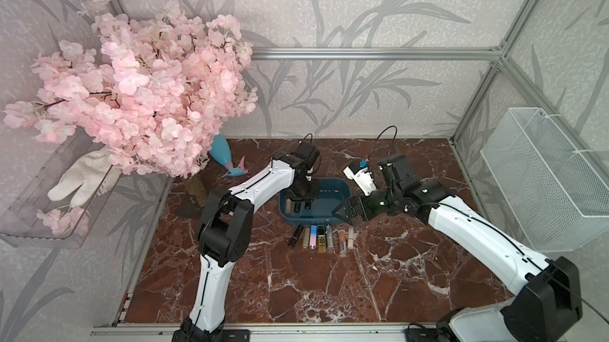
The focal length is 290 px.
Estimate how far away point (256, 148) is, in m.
1.204
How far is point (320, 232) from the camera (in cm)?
94.0
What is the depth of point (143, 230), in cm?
101.5
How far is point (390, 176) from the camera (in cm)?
64.3
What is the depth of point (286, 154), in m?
0.744
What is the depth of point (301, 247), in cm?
91.8
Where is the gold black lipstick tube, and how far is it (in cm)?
(321, 228), 95.1 cm
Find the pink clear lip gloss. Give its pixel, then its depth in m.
(342, 234), 0.942 m
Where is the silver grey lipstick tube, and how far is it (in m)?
(329, 231), 0.944 m
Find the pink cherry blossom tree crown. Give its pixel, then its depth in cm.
(159, 112), 64.9 cm
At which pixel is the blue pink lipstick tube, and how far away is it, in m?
(313, 229), 0.948 m
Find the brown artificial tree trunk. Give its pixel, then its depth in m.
(194, 185), 0.919 m
